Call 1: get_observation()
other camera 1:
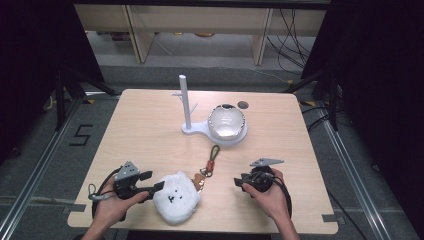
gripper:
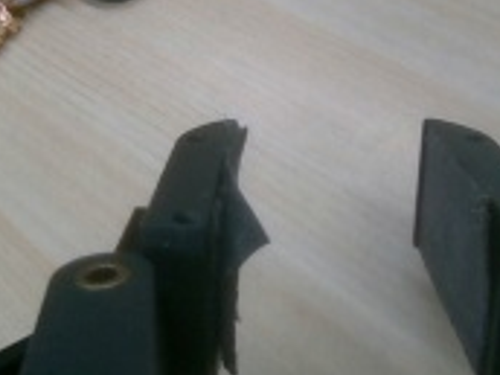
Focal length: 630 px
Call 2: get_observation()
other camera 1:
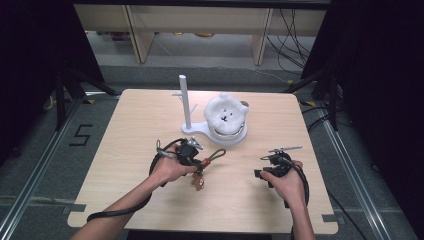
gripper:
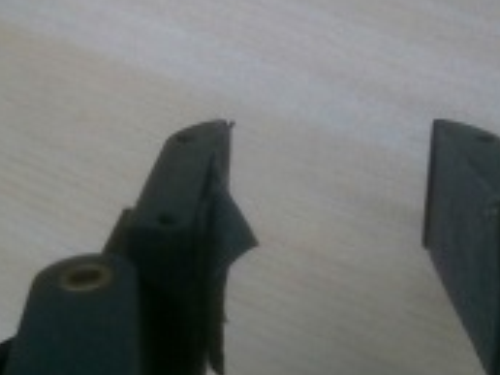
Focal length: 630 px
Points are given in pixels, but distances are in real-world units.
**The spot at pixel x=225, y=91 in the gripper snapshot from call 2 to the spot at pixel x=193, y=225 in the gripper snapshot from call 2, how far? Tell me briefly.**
It comes to 81 mm.

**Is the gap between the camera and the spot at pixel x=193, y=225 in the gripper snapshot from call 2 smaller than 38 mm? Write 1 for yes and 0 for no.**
0

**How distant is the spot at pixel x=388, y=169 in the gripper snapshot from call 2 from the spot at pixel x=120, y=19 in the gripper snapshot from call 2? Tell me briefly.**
Close to 80 mm.

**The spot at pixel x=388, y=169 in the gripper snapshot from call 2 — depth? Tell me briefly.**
I'd estimate 137 mm.

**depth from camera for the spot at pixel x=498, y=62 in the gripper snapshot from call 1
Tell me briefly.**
132 mm, roughly.

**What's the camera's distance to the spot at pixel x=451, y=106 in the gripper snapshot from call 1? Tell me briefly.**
Roughly 132 mm from the viewpoint.

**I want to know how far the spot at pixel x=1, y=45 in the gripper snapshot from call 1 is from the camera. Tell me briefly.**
Depth: 176 mm.

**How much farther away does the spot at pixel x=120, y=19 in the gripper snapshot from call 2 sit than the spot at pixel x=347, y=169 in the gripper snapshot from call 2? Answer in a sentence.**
The spot at pixel x=120, y=19 in the gripper snapshot from call 2 is farther by 24 mm.

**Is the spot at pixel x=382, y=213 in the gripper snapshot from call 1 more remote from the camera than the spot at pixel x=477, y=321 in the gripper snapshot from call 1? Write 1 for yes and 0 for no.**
1

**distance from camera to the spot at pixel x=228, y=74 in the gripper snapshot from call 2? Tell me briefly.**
152 mm, roughly.

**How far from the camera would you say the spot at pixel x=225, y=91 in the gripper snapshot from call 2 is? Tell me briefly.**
Its depth is about 151 mm.

